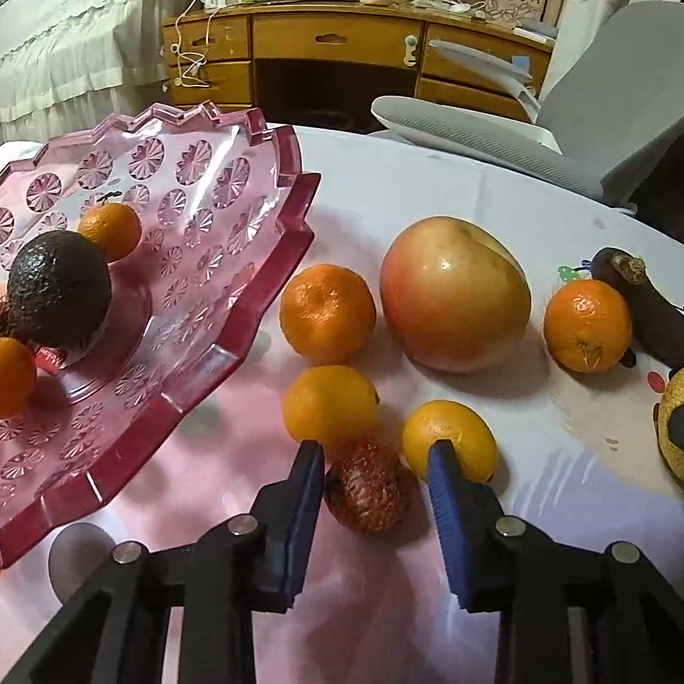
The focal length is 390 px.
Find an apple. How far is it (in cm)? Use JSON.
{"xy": [454, 295], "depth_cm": 13.2}
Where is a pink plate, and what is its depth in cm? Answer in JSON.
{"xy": [219, 192], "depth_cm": 18.0}
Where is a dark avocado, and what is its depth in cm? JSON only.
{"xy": [60, 280], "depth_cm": 12.7}
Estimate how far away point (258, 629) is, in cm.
10.6
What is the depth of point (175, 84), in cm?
93.7
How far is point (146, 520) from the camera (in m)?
0.122
